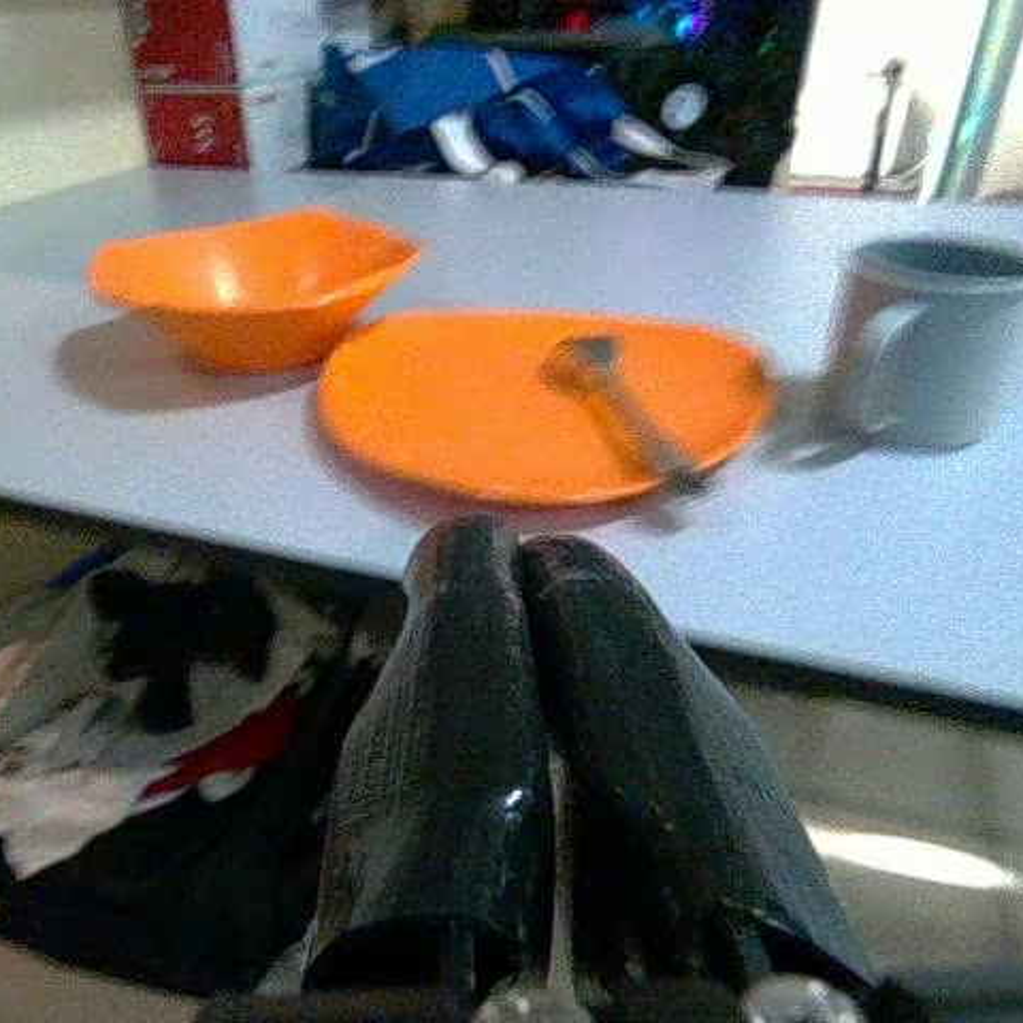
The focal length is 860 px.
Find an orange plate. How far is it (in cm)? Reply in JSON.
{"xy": [489, 431], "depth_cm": 40.7}
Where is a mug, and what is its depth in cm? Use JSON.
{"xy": [930, 318], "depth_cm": 35.9}
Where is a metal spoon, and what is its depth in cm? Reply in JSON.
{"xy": [578, 363], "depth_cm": 44.1}
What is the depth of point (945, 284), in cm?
35.2
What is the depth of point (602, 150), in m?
1.004
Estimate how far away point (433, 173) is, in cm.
101.9
